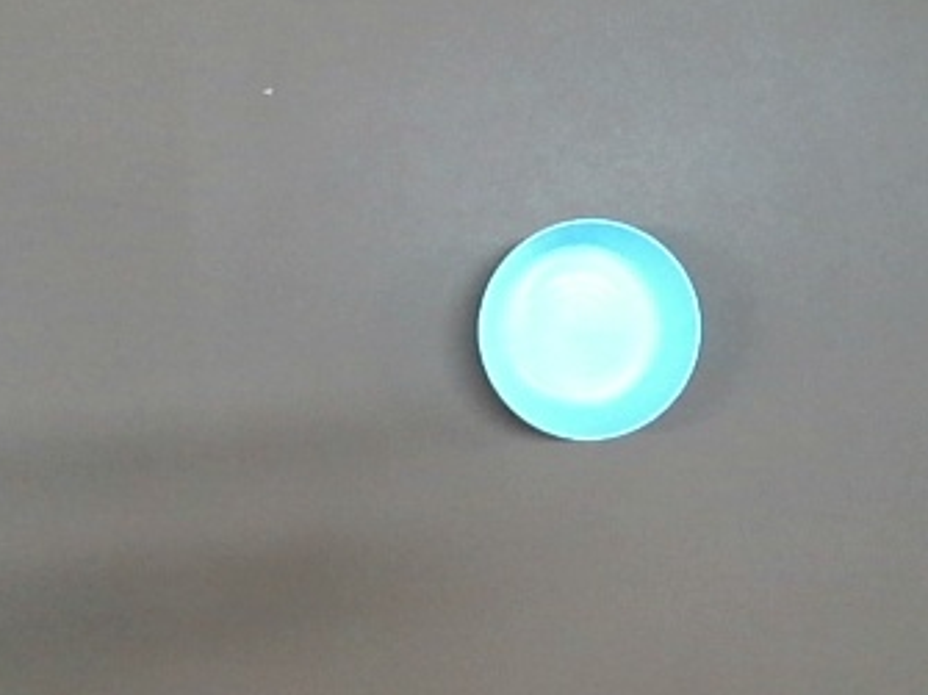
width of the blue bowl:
127mm.
